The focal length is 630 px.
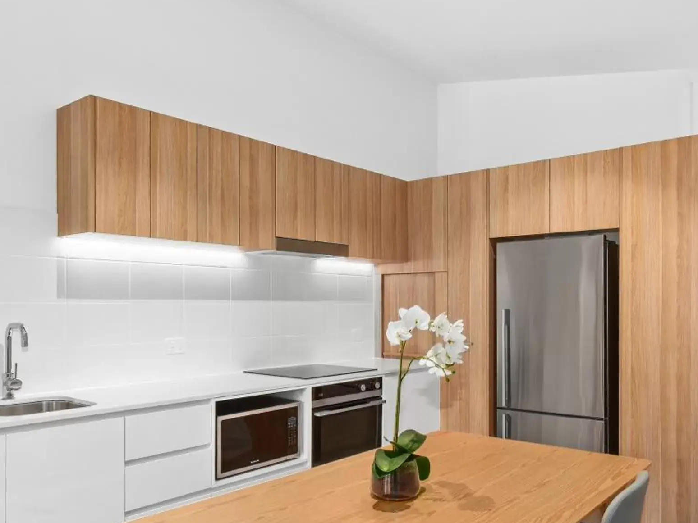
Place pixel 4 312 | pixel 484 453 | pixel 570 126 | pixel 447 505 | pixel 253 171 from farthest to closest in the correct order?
pixel 570 126 → pixel 253 171 → pixel 4 312 → pixel 484 453 → pixel 447 505

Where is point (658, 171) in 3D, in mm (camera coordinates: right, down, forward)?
(1622, -463, 3275)

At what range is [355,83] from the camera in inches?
174

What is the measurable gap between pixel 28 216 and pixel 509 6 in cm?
257

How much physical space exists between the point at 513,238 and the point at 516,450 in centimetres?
192

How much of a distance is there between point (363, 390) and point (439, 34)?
222cm

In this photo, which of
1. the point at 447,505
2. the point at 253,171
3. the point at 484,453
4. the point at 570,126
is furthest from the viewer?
the point at 570,126

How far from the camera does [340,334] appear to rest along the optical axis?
4.20 metres

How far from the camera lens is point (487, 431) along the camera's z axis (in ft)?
12.6

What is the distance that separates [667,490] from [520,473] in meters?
1.76

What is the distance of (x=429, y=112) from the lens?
5.04 metres

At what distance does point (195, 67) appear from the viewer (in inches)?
137

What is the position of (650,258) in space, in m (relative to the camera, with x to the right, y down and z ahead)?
(1.60, -0.01, 3.28)

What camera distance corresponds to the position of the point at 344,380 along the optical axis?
3371 millimetres

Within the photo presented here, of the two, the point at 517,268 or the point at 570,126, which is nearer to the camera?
the point at 517,268

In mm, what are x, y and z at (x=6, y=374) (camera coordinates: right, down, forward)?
(-1373, 466, 2589)

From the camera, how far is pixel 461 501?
1634 millimetres

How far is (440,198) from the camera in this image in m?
4.20

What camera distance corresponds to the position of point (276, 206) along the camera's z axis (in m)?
3.44

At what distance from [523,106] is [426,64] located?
76 cm

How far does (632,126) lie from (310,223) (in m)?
2.29

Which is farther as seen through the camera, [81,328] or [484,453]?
[81,328]

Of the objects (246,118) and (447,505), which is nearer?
(447,505)
